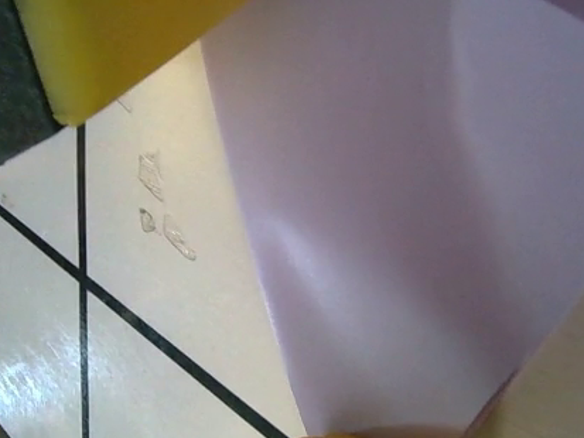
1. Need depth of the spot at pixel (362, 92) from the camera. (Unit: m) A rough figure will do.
0.08 m
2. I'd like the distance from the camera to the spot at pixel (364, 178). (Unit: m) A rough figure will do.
0.08 m
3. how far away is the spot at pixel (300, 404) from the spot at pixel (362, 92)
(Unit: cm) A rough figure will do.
5 cm
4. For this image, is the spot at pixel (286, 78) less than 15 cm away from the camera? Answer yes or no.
Yes
